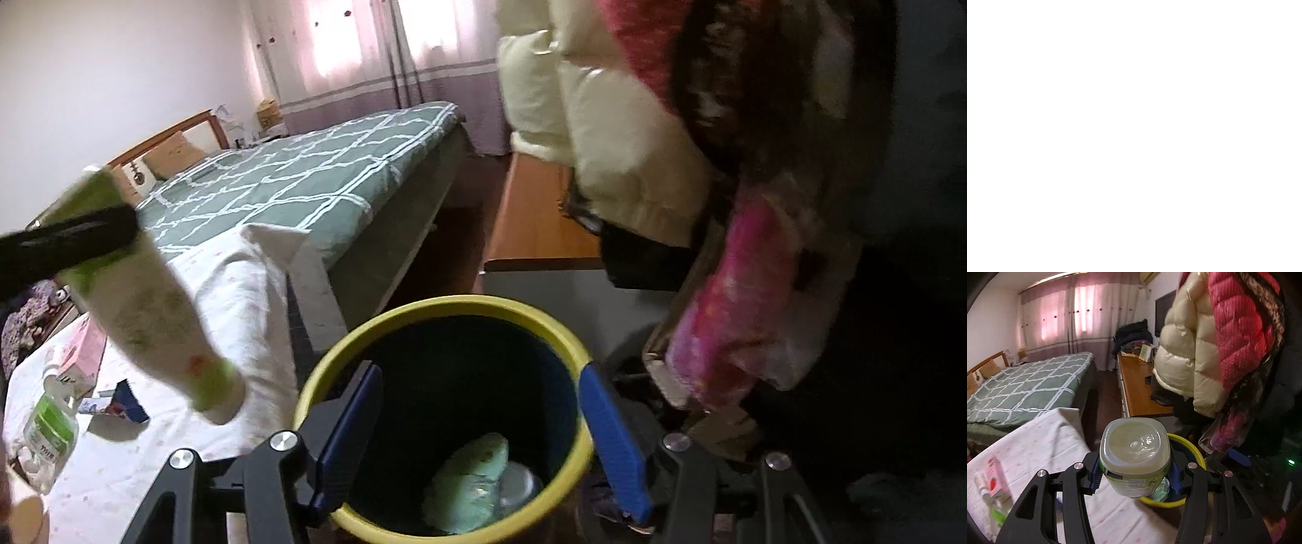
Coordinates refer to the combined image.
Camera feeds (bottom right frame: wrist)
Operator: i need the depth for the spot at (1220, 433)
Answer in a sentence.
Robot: It's roughly 32 centimeters from the lens.
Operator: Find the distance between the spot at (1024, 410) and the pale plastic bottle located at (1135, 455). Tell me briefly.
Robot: ~91 centimeters
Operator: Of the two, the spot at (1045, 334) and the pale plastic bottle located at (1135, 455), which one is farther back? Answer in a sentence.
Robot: The more distant is the spot at (1045, 334).
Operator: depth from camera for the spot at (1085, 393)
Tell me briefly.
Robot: 137 centimeters or so.
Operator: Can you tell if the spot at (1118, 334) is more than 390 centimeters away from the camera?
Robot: nope
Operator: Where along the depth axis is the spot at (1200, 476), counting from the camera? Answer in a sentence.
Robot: The camera is 6 centimeters from the spot at (1200, 476).
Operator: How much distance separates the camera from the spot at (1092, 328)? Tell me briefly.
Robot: Depth: 228 centimeters.
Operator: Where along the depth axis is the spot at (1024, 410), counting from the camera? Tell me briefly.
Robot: 63 centimeters from the camera.
